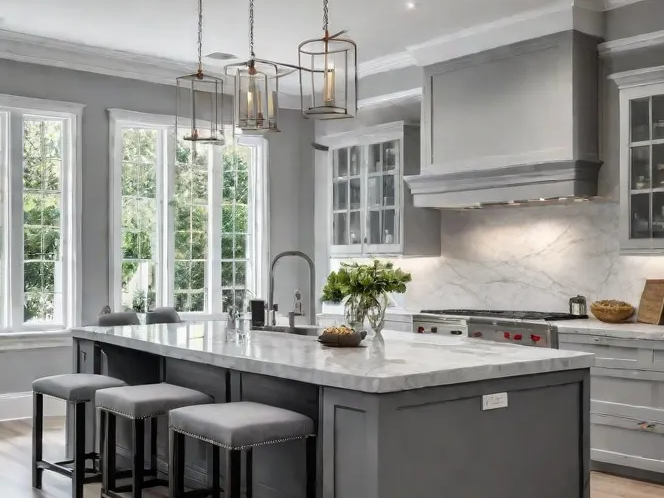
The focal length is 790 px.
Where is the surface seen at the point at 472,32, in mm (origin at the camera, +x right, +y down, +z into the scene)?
(1048, -1625, 6077)

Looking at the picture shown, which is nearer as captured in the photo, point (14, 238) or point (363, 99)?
point (14, 238)

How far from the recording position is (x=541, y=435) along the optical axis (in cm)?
341

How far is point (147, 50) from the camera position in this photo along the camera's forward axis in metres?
6.66

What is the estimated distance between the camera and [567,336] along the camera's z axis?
5189mm

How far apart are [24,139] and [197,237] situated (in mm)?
1830

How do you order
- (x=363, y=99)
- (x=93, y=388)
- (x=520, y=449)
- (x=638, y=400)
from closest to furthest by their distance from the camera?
1. (x=520, y=449)
2. (x=93, y=388)
3. (x=638, y=400)
4. (x=363, y=99)

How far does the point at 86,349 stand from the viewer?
4771 mm

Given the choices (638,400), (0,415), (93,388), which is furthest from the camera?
(0,415)

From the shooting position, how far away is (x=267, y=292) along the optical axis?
315 inches

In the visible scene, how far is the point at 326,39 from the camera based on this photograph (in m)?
3.44

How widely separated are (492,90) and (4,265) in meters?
4.03

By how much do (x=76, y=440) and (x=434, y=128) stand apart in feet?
12.2

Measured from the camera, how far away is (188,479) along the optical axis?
426 cm

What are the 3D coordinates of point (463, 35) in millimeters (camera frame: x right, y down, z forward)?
(994, -1624, 6151)

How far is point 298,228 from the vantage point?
8.20 meters

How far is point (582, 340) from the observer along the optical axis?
16.8ft

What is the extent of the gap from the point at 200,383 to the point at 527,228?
323 centimetres

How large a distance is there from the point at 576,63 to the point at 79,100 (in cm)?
395

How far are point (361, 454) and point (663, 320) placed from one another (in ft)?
10.6

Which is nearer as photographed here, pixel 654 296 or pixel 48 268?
pixel 654 296

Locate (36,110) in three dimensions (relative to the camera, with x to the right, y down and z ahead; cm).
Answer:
(-243, -114, 637)

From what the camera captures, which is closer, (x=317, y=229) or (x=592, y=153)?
(x=592, y=153)
